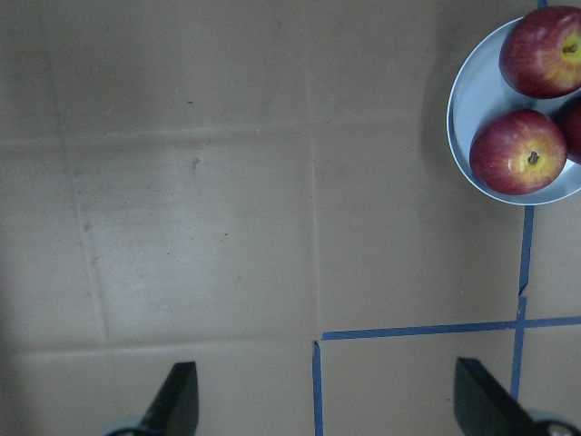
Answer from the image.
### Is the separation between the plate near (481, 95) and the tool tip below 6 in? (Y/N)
N

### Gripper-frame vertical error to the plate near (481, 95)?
up by 6.0 in

